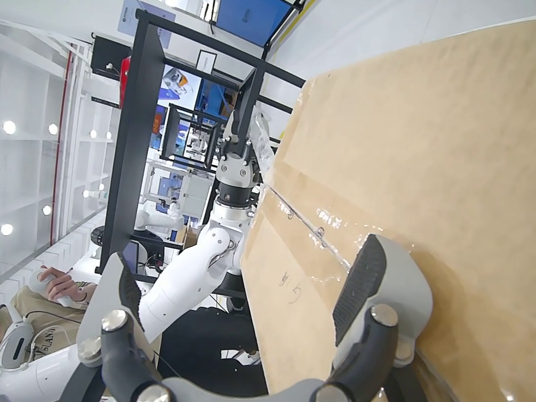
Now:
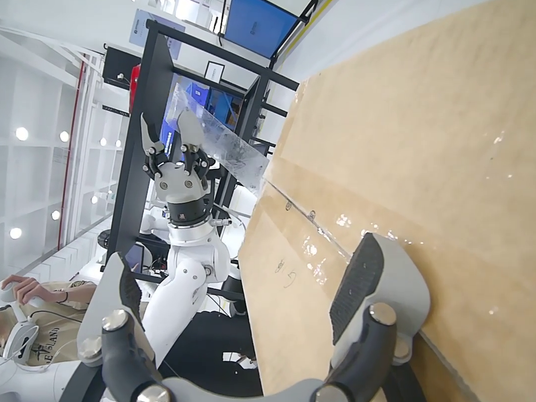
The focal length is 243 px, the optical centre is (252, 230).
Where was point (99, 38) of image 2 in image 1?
[86, 27]
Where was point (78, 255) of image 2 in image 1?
[71, 251]
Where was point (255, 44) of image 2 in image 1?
[248, 32]
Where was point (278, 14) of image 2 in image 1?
[271, 1]
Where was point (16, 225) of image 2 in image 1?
[7, 221]
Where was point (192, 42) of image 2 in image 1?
[183, 32]
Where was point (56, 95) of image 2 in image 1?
[43, 86]
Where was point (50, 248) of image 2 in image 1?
[42, 244]
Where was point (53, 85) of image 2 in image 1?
[40, 76]
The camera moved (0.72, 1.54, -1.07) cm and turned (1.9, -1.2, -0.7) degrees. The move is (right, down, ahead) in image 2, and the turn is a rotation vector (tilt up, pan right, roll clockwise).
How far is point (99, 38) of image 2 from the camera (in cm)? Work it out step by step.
Same point in image 1: (86, 27)
Lens distortion: too large to triangulate
Depth ≈ 312.7 cm
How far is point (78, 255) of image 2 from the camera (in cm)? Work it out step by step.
Same point in image 1: (71, 251)
Lens distortion: small
Corrected for the turn = (71, 251) rotated by (-1.9, 1.2, 0.7) degrees = (78, 257)
Shift in y = 257 - 255 = 2 px, too small to triangulate
Depth ≈ 503.9 cm
